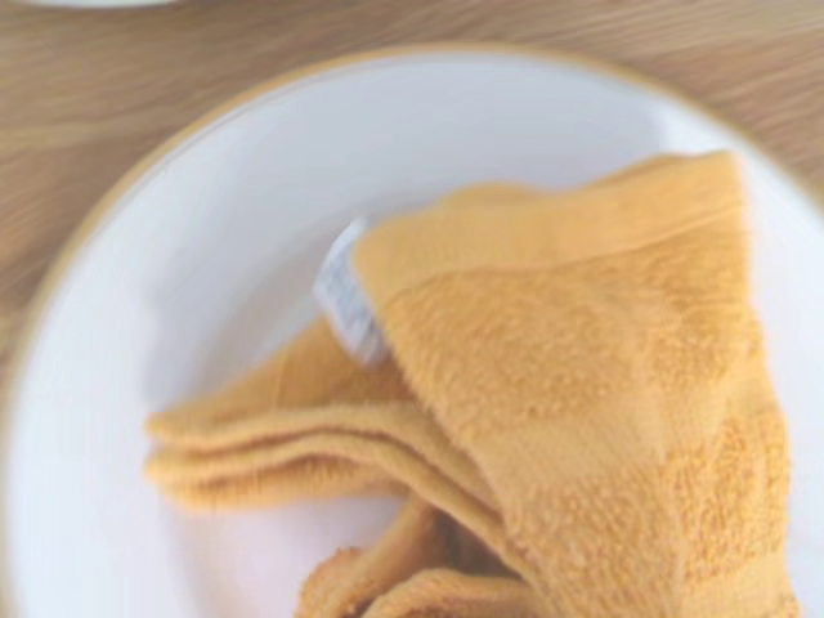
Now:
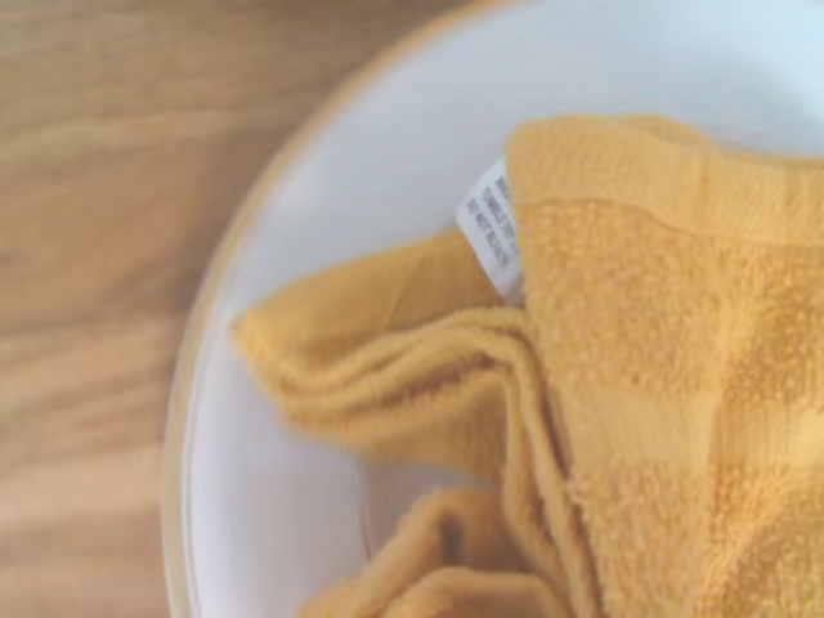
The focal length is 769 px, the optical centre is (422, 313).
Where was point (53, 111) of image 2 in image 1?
out of view
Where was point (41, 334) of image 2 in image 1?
out of view
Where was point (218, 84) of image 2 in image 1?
[81, 99]
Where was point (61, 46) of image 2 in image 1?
out of view
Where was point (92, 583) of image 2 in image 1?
out of view
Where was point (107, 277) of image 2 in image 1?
out of view
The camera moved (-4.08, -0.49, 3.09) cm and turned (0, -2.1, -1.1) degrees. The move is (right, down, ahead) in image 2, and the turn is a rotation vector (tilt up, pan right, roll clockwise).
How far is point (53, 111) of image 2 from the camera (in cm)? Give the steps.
Match in image 1: out of view, so can't triangulate
Depth by eye ≈ 22.5 cm
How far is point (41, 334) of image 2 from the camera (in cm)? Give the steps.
Match in image 1: out of view, so can't triangulate
Depth by eye ≈ 21.1 cm
